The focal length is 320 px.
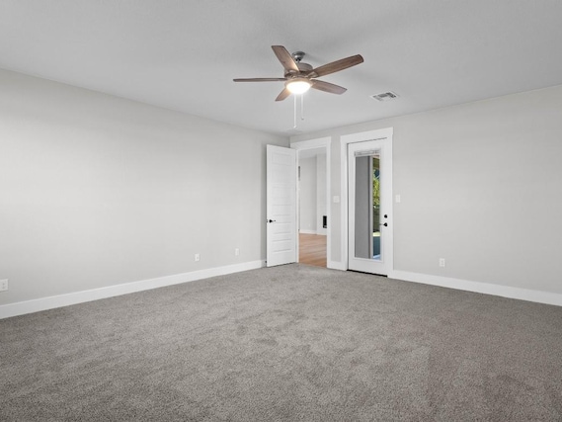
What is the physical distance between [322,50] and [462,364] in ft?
9.61

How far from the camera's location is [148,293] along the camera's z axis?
4.35 meters

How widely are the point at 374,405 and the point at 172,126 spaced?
14.7 ft

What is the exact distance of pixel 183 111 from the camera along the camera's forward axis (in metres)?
4.93

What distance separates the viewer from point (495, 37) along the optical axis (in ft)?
9.28

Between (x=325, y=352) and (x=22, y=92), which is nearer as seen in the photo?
(x=325, y=352)

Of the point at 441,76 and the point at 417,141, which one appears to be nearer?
the point at 441,76

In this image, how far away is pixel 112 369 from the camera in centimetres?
231

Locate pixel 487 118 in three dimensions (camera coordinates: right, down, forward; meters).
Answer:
(2.87, -1.29, 4.49)

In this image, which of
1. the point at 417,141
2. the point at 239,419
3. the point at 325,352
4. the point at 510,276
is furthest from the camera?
the point at 417,141

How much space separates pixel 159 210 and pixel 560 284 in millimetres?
5402

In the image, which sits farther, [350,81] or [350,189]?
[350,189]

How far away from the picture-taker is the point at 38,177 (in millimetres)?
3573

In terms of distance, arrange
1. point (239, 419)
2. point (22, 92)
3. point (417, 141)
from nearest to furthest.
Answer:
point (239, 419) < point (22, 92) < point (417, 141)

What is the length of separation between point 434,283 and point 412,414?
348 centimetres

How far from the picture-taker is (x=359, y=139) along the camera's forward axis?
18.9 ft

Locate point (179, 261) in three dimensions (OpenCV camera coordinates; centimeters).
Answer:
(-162, 80, 495)

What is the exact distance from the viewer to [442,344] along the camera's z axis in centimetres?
281

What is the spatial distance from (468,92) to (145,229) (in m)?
4.80

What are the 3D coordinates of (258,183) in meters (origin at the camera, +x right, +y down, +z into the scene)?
(-0.46, -0.55, 6.25)

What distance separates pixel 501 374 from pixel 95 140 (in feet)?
15.9

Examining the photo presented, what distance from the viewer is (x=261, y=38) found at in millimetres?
2780

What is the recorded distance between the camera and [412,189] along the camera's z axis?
519 centimetres
